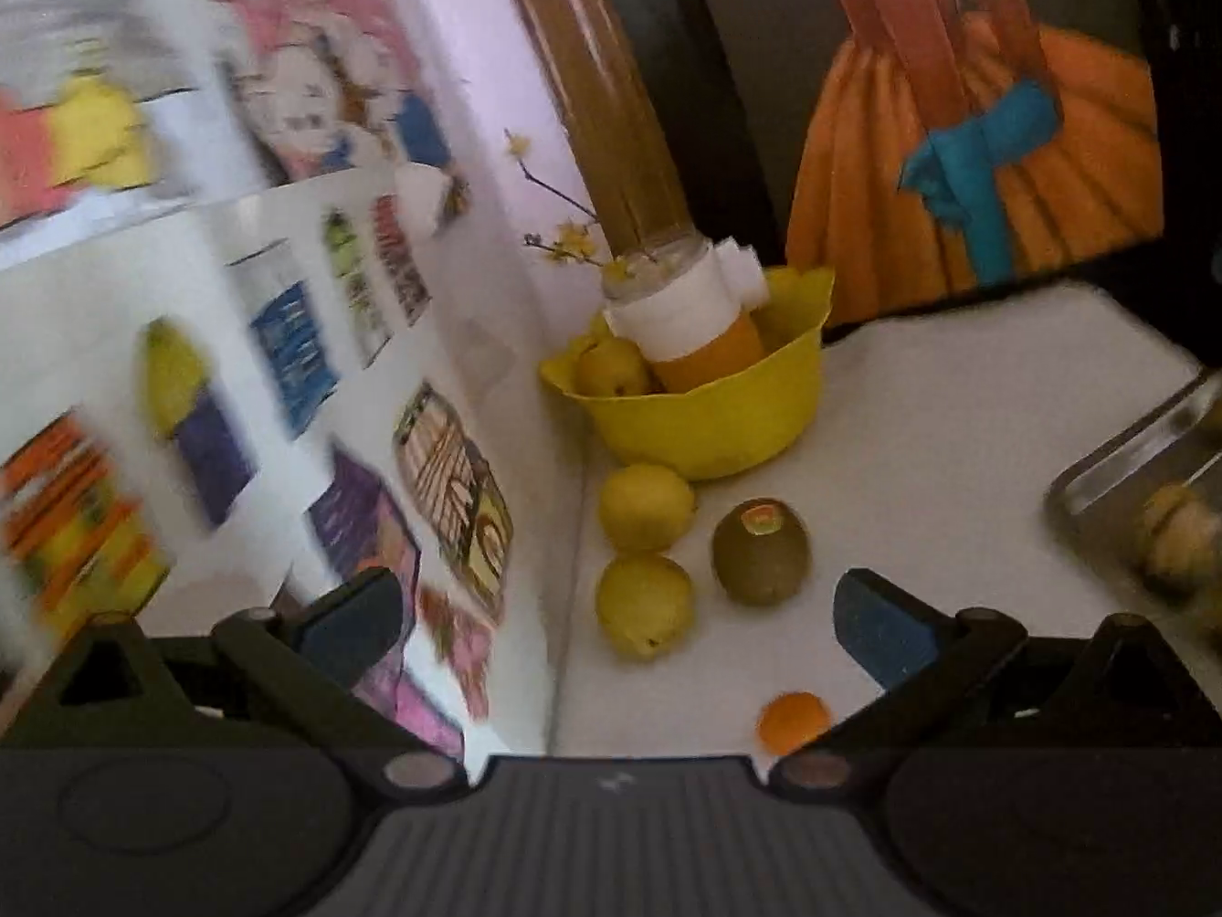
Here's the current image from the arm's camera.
The kiwi at pixel (x=761, y=551): how wide?
5.6cm.
Can you see whether the orange-and-white bottle at pixel (x=695, y=325) or the small orange at pixel (x=793, y=720) is farther from the camera?
The orange-and-white bottle.
Seen from the camera, which is farther off, the white table at pixel (x=932, y=435) or the metal tray at pixel (x=1142, y=453)?
The white table.
Which is farther away in this picture, the kiwi at pixel (x=761, y=551) or the yellow bowl at pixel (x=704, y=421)?
The yellow bowl.
